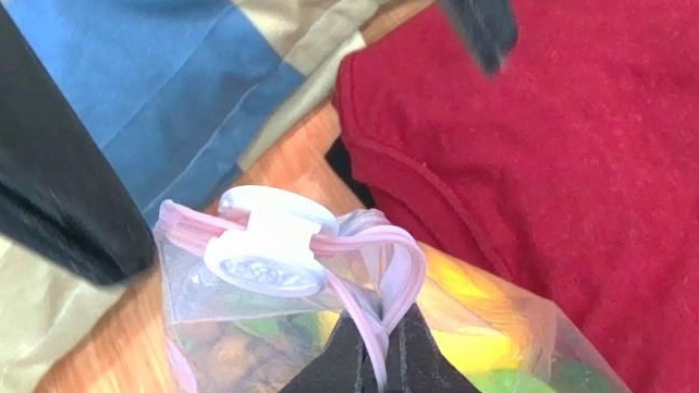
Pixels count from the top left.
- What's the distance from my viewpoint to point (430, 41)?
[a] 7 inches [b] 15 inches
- b
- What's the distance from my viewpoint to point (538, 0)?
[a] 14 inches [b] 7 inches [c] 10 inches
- a
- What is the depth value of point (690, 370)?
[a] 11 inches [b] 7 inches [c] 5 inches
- a
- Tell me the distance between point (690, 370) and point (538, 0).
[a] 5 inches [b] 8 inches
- b
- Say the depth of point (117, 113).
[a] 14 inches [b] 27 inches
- a
